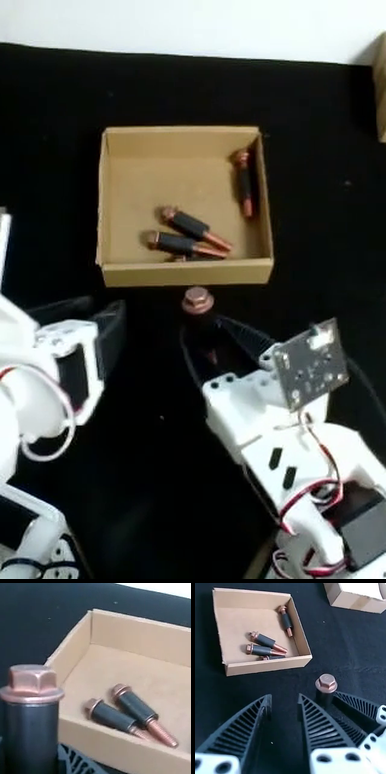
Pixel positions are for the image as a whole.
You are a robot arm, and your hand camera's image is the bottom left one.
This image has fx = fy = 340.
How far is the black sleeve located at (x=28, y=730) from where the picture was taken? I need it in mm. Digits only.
115
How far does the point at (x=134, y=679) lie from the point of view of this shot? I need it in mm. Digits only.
355
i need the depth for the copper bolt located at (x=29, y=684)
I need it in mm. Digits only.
116
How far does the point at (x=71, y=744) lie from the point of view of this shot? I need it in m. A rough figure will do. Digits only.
0.27
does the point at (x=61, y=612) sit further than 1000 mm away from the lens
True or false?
false
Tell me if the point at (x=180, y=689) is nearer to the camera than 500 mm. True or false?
true
